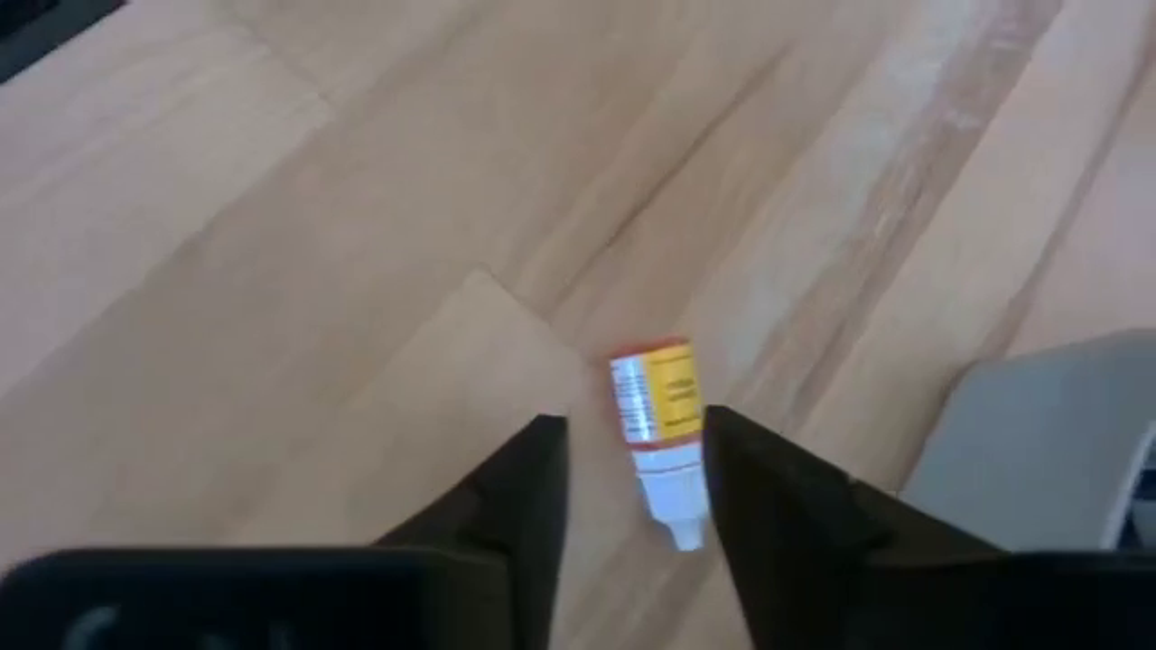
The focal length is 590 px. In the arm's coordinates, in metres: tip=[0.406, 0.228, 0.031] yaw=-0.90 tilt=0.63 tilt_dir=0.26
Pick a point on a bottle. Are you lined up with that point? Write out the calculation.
Bottle: pixel (652, 369)
Where the gripper would land, going straight down: (585, 432)
Error right in the picture ≈ 0.011 m
Error up in the picture ≈ 0.013 m
Picture right, in the arm's axes = (cos(yaw), sin(yaw)) = (cos(-0.90), sin(-0.90)) = (0.622, -0.783)
Picture up, in the arm's axes = (-sin(yaw), cos(yaw)) = (0.783, 0.622)
Move = error right × picture right + error up × picture up = 0.011 × (0.622, -0.783) + 0.013 × (0.783, 0.622) = (0.017, -0.001) m
Goal = tip + move = (0.406, 0.228) + (0.017, -0.001) = (0.423, 0.227) m
Distance to move = √(0.017² + (-0.001)²) = 0.017 m
Lined up (within 0.02 m)? 0.017 < 0.02, so yes
